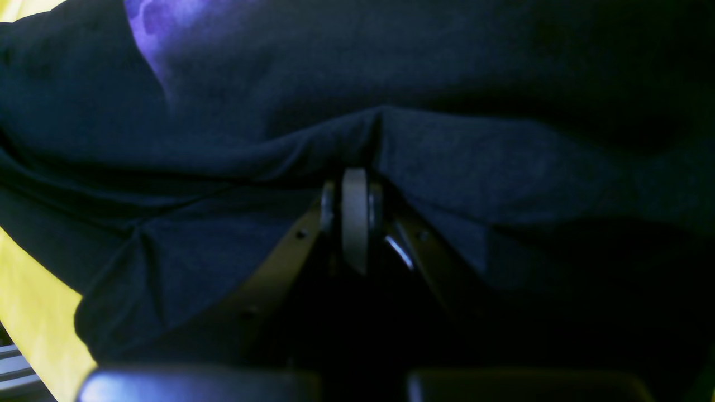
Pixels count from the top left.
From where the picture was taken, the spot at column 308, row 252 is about 8 centimetres away.
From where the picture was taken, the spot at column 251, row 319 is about 6 centimetres away.
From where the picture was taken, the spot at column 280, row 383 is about 3 centimetres away.
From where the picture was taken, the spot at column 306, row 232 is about 8 centimetres away.
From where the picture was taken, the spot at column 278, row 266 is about 7 centimetres away.
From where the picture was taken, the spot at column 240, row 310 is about 6 centimetres away.
